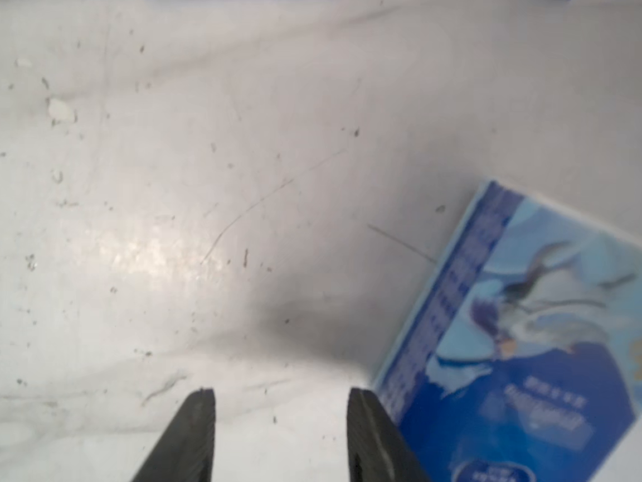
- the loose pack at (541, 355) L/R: right
